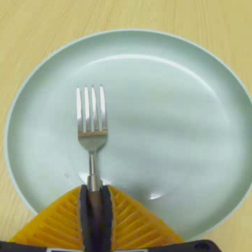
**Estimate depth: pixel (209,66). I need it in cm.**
20 cm

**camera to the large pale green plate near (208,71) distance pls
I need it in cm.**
21 cm

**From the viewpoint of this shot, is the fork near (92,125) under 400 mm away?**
yep

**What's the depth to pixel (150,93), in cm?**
20 cm

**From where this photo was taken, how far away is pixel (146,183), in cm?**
17 cm

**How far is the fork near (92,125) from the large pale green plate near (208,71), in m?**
0.12 m

